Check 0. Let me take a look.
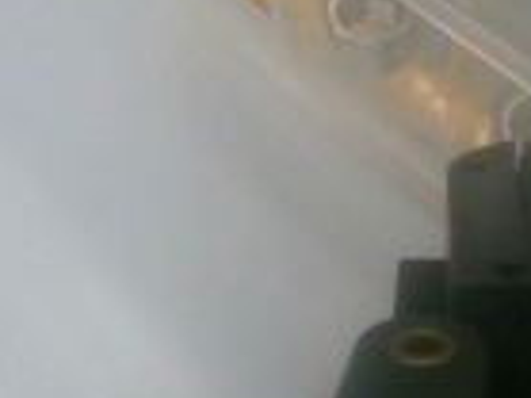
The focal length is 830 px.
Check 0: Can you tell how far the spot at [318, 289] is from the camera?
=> 30.1 centimeters
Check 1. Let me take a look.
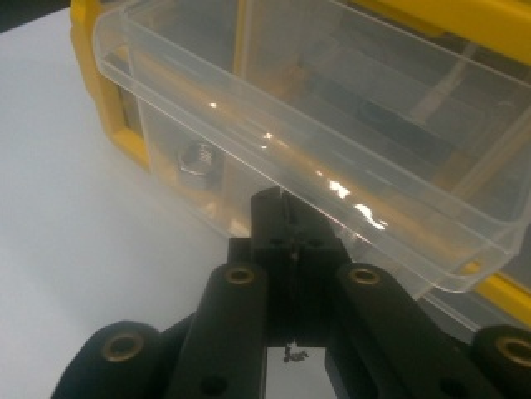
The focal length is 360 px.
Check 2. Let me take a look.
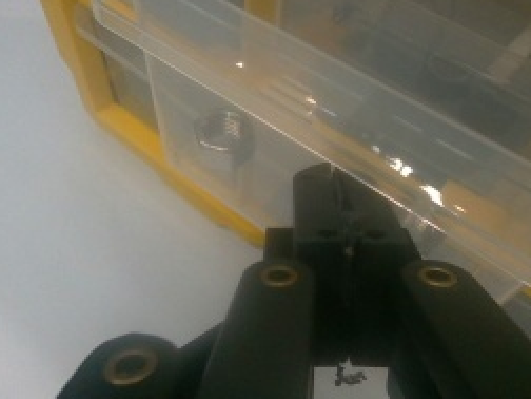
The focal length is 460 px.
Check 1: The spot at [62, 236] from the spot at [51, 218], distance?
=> 2.1 centimeters
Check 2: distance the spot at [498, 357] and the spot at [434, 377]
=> 0.9 centimeters
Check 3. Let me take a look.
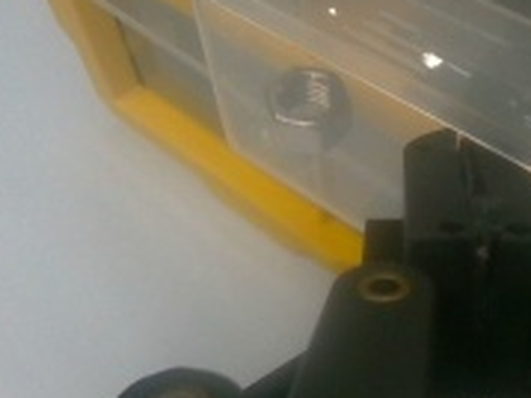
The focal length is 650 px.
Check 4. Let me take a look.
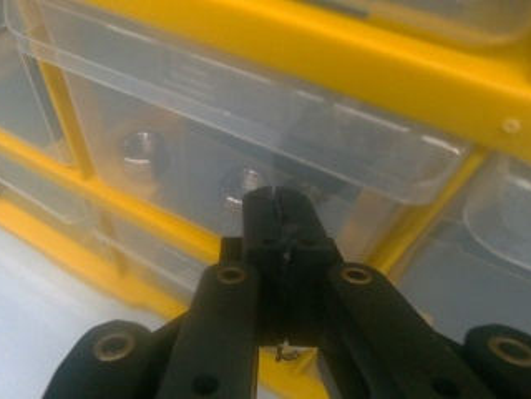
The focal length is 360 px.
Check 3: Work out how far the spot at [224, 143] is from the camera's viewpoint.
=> 29.8 centimeters
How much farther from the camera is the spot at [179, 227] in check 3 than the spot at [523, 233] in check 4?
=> 24.1 centimeters
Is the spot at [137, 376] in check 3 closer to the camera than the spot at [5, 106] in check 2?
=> yes
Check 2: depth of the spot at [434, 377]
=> 6.2 centimeters
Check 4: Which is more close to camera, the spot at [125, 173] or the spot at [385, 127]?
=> the spot at [385, 127]
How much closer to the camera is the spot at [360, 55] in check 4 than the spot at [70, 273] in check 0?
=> 24.8 centimeters
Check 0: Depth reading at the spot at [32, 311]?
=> 30.8 centimeters
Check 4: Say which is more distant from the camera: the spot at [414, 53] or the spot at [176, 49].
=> the spot at [176, 49]
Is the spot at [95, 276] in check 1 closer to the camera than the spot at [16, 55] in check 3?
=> yes
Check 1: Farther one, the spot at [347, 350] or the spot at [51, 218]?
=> the spot at [51, 218]
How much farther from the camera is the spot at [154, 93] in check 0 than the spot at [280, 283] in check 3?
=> 6.6 centimeters
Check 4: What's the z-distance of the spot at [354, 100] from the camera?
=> 7.5 centimeters
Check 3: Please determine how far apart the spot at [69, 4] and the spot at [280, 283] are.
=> 14.4 centimeters
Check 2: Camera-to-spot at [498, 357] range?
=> 5.7 centimeters
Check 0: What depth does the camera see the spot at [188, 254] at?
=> 31.3 centimeters
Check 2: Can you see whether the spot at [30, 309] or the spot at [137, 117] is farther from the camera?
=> the spot at [137, 117]
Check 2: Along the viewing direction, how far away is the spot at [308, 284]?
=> 7.4 centimeters
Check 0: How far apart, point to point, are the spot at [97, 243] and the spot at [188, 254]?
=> 3.4 centimeters
